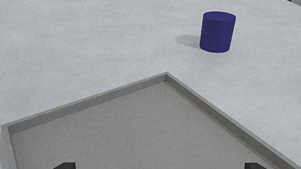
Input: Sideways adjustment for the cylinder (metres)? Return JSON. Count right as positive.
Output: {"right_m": 0.076}
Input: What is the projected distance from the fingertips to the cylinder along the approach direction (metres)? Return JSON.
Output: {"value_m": 0.189}
